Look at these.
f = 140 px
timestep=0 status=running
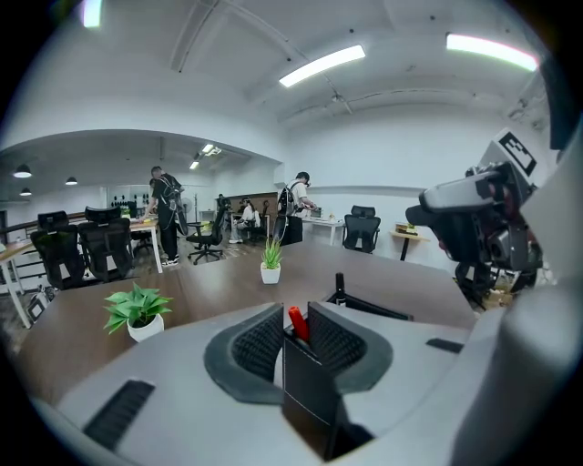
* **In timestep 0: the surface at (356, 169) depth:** 2.39 metres.
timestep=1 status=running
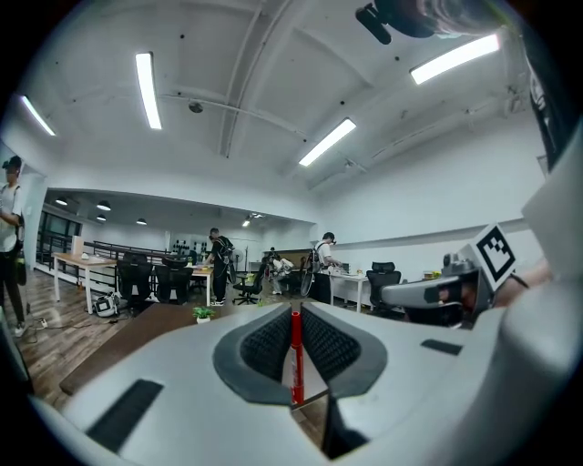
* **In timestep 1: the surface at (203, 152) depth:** 2.66 metres.
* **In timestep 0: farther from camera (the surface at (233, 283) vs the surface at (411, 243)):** The surface at (411, 243).
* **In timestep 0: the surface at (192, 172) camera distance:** 4.39 metres.
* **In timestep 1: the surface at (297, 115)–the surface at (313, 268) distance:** 2.79 metres.
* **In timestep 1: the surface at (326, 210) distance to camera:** 3.87 metres.
